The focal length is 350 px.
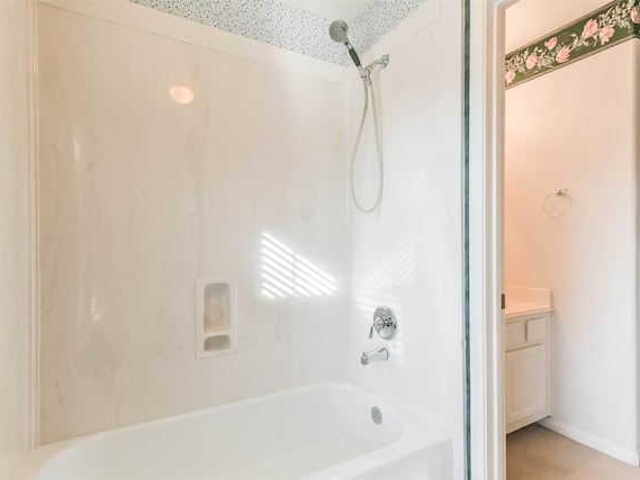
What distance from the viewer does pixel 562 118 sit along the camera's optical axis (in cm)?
237

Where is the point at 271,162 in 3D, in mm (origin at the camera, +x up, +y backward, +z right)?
(405, -1813, -255)

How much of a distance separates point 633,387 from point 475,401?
141 centimetres

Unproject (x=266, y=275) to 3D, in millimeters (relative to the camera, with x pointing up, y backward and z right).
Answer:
(-186, -1793, -281)

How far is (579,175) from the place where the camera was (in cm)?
227

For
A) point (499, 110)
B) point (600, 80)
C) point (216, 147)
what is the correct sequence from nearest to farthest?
point (499, 110) < point (216, 147) < point (600, 80)

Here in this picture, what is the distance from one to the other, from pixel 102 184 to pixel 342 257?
124 centimetres

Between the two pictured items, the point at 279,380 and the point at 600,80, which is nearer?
the point at 279,380

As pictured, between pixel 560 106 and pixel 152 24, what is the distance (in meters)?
2.50

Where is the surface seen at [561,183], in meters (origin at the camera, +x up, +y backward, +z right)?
(0.38, -2.37, 1.61)

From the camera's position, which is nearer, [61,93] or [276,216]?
[61,93]

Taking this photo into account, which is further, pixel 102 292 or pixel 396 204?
pixel 396 204

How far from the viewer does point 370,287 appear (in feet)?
6.11

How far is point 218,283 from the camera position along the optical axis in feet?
5.50

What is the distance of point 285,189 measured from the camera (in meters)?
1.85

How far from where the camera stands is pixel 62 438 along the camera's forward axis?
4.40 feet

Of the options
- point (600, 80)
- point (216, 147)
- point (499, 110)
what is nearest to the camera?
point (499, 110)

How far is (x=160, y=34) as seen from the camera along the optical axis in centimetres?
154

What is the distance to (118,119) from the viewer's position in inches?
57.5

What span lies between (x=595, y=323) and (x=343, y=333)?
158cm

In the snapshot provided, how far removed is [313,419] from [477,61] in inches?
70.8

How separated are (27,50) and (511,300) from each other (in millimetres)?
3053

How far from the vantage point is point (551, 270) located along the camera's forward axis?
7.94 ft
